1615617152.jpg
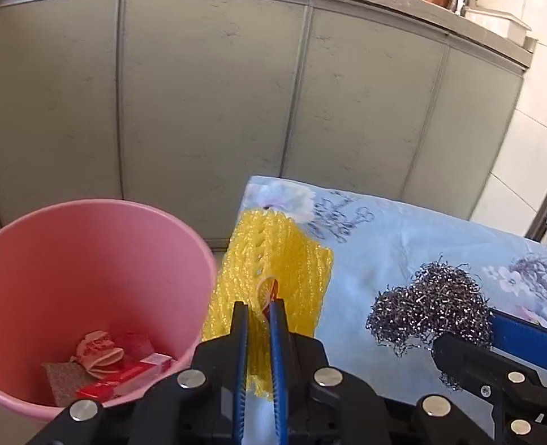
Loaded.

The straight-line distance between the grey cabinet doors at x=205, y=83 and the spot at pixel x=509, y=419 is seventy-five centimetres.
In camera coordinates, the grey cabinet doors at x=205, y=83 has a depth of seventy centimetres.
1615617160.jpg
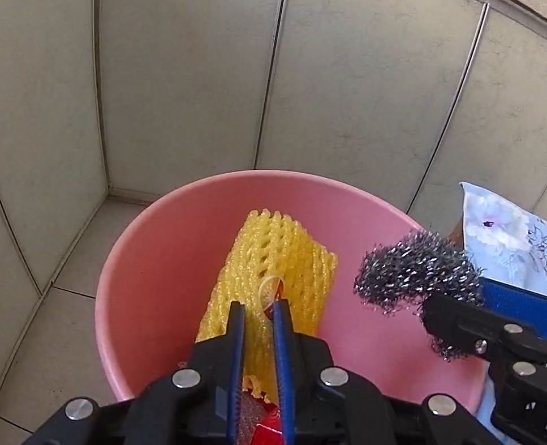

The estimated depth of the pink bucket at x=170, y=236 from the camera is twenty-two centimetres.
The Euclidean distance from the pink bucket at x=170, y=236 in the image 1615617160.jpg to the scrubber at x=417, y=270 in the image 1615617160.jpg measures sixteen centimetres.
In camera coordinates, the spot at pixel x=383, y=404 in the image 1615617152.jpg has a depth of seven centimetres.
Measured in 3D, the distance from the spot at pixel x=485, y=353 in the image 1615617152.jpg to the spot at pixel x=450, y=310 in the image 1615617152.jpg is three centimetres.
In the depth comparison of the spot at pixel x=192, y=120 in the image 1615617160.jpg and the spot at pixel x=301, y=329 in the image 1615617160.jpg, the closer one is the spot at pixel x=301, y=329 in the image 1615617160.jpg.
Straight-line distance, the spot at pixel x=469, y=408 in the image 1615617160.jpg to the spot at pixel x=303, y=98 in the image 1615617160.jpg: sixty-four centimetres.
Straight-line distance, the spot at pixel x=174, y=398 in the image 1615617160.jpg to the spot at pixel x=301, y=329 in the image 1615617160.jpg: seven centimetres.
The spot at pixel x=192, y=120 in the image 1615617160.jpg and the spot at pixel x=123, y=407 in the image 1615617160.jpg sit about seventy-two centimetres from each other.
